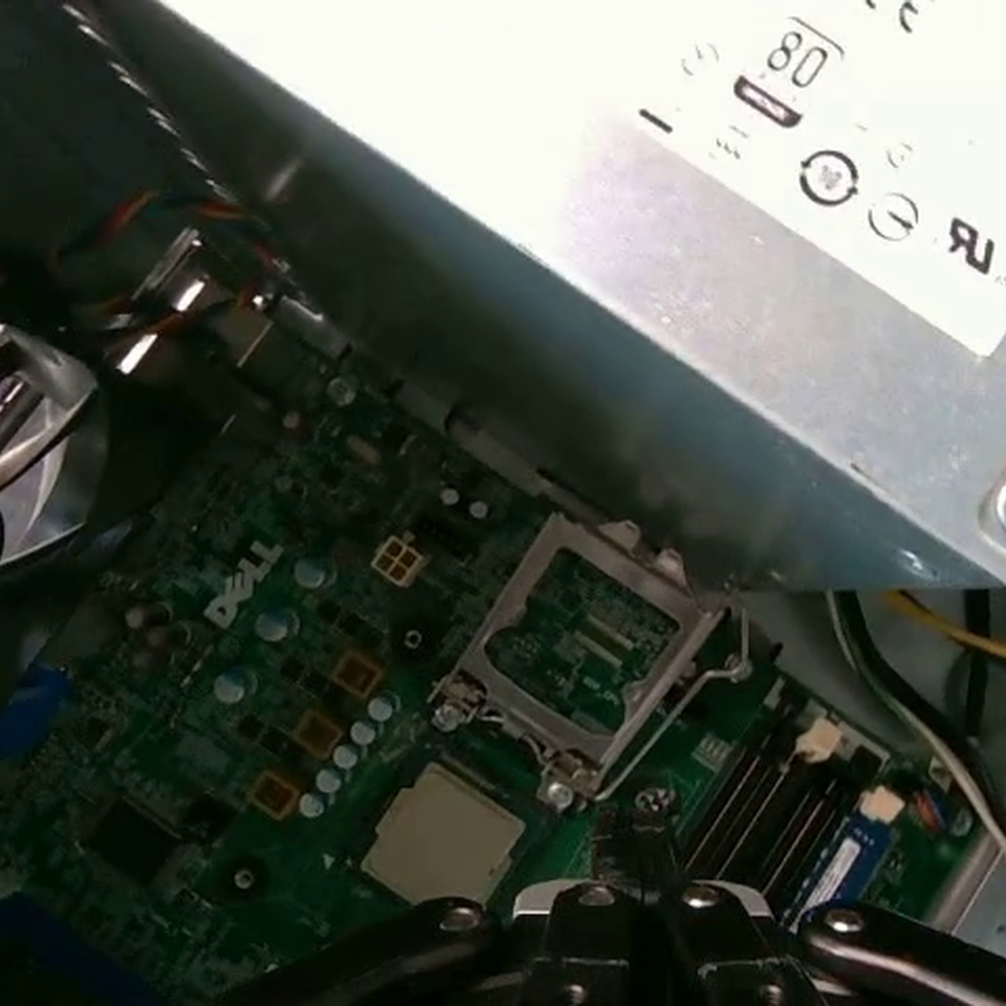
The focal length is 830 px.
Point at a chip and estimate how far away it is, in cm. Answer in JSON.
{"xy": [445, 843], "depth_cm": 21.2}
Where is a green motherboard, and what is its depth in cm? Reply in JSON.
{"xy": [258, 776], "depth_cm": 21.2}
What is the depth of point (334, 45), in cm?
9.0
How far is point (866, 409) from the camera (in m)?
0.089
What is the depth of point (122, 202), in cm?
14.7
